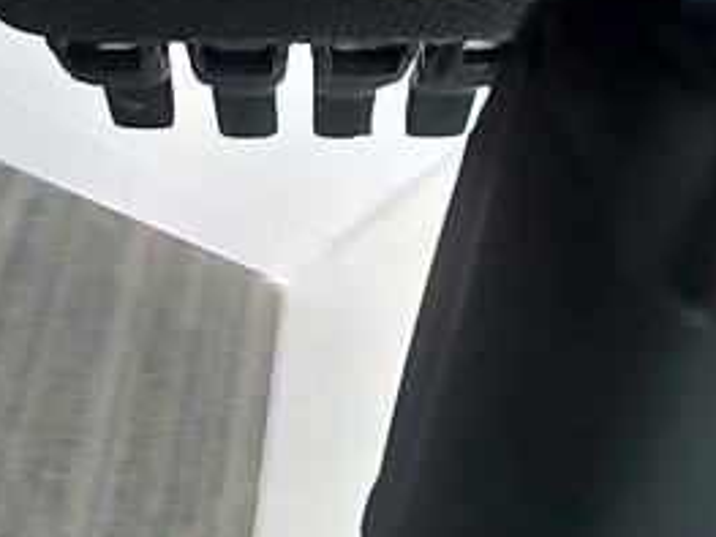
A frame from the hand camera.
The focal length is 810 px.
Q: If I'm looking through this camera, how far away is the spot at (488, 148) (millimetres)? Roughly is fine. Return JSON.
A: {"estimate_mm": 62}
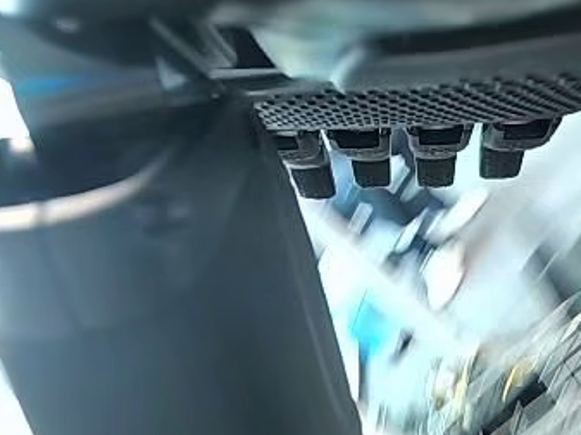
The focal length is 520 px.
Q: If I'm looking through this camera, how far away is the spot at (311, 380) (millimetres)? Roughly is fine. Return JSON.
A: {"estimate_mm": 62}
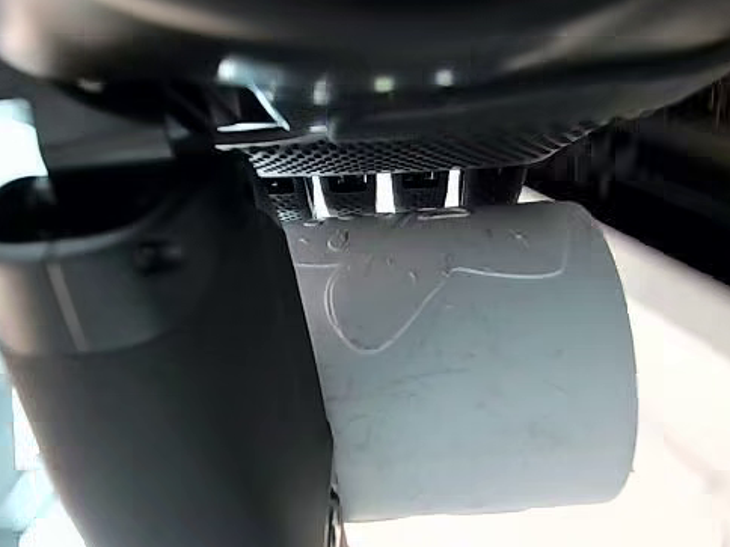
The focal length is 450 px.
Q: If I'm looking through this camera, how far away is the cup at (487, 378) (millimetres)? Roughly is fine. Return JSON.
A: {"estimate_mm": 79}
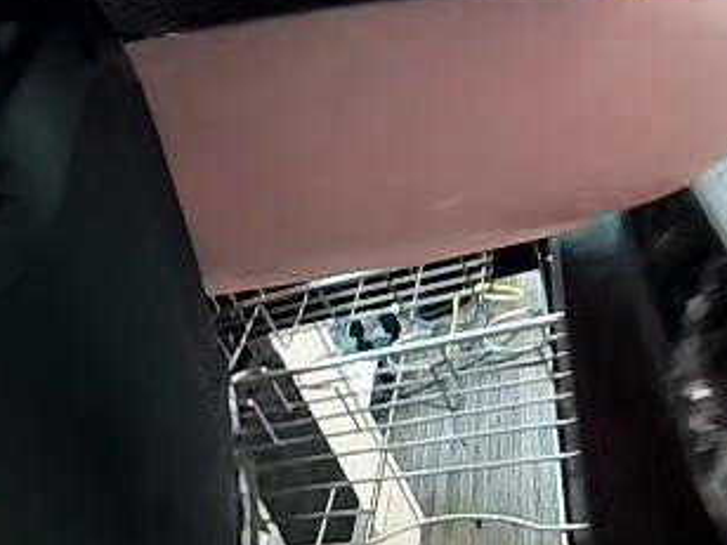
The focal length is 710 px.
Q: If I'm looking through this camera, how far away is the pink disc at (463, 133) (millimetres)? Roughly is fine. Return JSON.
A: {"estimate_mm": 87}
